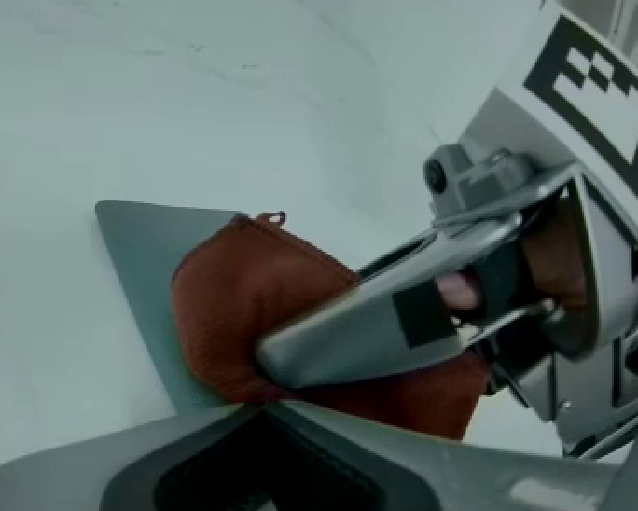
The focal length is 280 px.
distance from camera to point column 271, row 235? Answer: About 0.130 meters.
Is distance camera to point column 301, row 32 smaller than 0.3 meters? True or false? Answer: False.
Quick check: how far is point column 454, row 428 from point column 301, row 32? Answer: About 0.522 meters.
